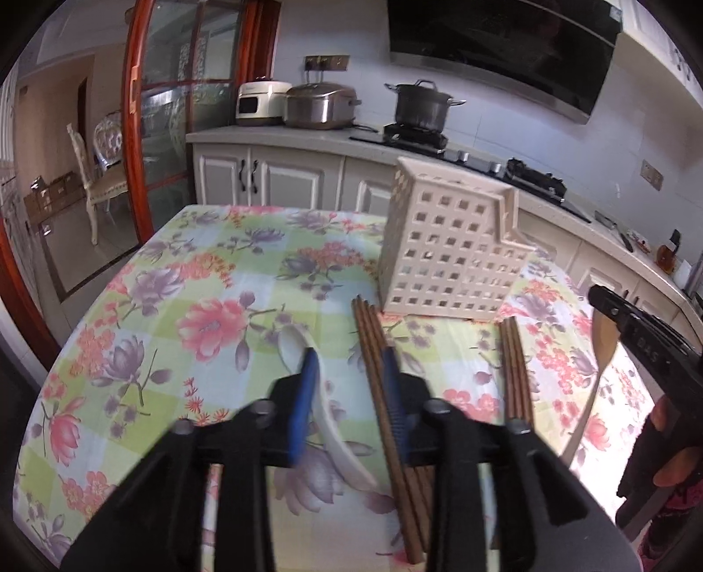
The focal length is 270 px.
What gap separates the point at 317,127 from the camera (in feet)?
3.052

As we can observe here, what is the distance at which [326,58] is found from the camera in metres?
1.015

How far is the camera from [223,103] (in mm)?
1147

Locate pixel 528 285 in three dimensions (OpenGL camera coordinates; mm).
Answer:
(300, 7, -386)

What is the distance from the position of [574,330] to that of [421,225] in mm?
317

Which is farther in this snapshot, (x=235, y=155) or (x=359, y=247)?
(x=235, y=155)

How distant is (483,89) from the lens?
84.2 cm

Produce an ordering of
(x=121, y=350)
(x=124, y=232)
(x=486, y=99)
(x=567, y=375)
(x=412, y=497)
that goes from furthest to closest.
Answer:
1. (x=124, y=232)
2. (x=486, y=99)
3. (x=567, y=375)
4. (x=121, y=350)
5. (x=412, y=497)

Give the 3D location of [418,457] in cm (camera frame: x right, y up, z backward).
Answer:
(1.9, -4.6, -6.3)

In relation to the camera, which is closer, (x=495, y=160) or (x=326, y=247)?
(x=326, y=247)

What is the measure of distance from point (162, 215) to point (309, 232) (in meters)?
1.189

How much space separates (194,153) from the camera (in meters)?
0.960

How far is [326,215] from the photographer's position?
47.0 centimetres

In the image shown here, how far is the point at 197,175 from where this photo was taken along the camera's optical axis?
102.5cm

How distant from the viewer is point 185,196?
1221 millimetres

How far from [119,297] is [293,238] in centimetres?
26.3

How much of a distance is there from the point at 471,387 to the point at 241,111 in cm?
132.2
